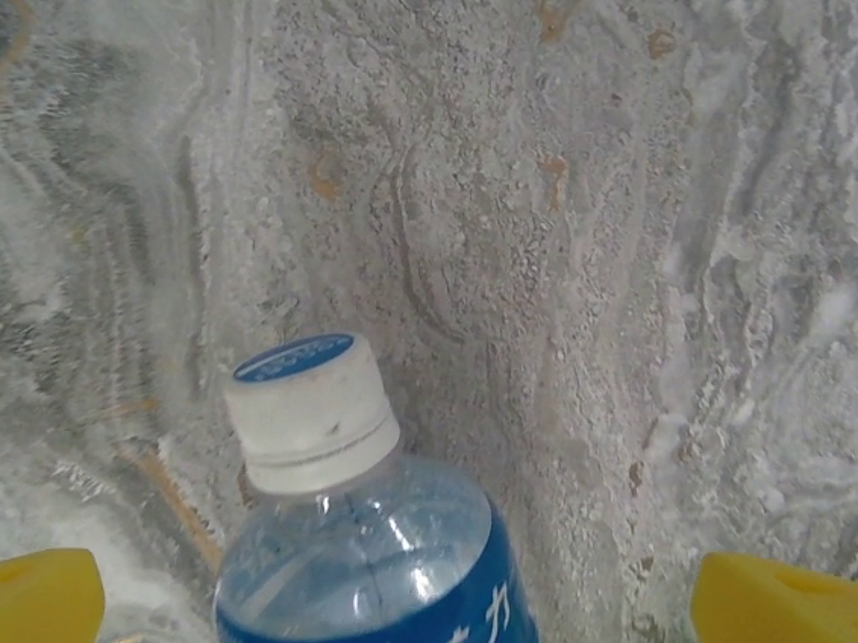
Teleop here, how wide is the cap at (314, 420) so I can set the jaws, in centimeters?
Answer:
That'd be about 2.8 cm.
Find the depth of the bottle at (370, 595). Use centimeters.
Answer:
Close to 10.4 cm.
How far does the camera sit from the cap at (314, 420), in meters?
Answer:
Its depth is about 0.104 m.
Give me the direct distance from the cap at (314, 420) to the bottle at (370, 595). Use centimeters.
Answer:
Estimated: 3.2 cm.
